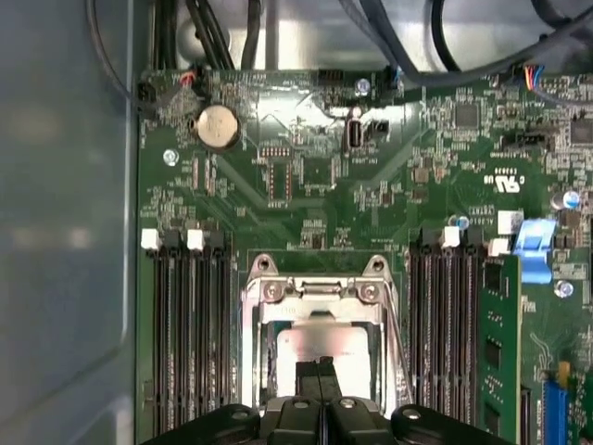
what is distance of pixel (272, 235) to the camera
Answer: 0.180 metres
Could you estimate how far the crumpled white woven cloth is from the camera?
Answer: I don't see a crumpled white woven cloth.
